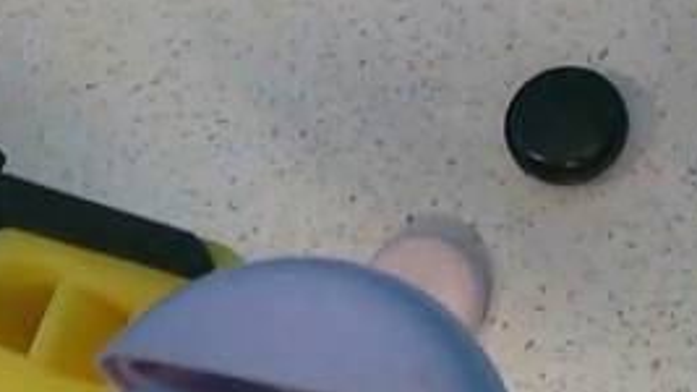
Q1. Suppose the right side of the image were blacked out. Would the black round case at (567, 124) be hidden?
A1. yes

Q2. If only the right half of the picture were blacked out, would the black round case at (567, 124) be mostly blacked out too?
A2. yes

